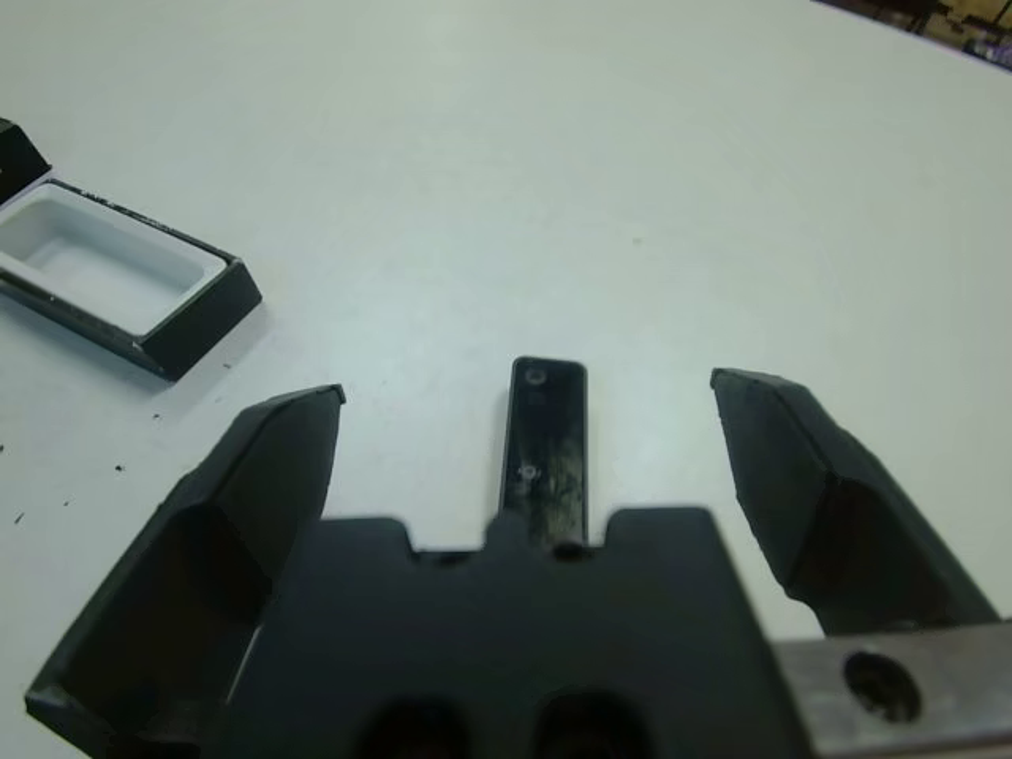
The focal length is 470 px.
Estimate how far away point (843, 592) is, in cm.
7.5
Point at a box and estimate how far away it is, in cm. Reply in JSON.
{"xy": [132, 283], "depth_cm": 18.9}
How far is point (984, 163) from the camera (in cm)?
31.4
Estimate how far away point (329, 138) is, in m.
0.26
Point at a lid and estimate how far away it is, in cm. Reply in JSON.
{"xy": [22, 165], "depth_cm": 21.6}
